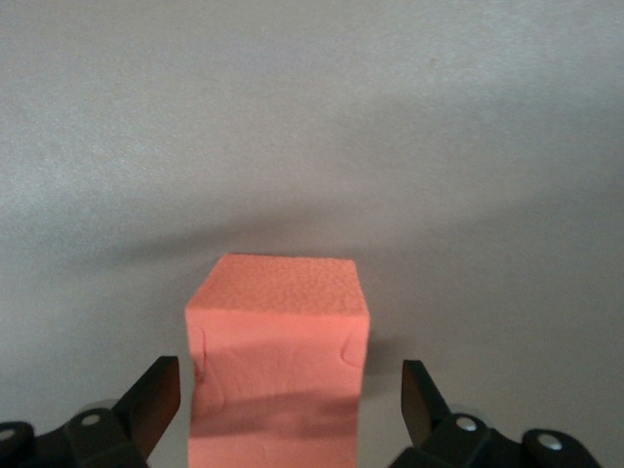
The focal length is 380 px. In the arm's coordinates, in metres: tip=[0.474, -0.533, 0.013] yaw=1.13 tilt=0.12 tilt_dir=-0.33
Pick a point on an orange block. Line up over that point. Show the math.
Orange block: at (278, 370)
Going straight down, the gripper lands at: (291, 381)
Offset right in the image ≈ -0.001 m
Offset up in the image ≈ 0.028 m
Image right, in the arm's axes = (cos(yaw), sin(yaw)) = (cos(1.13), sin(1.13)) = (0.427, 0.904)
Image up, in the arm's axes = (-sin(yaw), cos(yaw)) = (-0.904, 0.427)
Move = offset right × image right + offset up × image up = -0.001 × (0.427, 0.904) + 0.028 × (-0.904, 0.427) = (-0.026, 0.011) m
New position = tip + move = (0.474, -0.533) + (-0.026, 0.011) = (0.448, -0.522) m
Length of the move = √((-0.026)² + 0.011²) = 0.028 m
Already lined up (within 0.02 m)? 0.028 ≥ 0.02, so no
